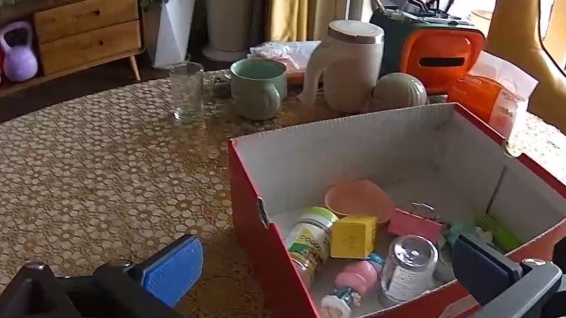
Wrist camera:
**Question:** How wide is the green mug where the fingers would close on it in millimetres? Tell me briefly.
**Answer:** The green mug has a width of 82mm.

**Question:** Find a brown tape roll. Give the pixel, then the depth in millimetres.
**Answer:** I can't spot any brown tape roll.

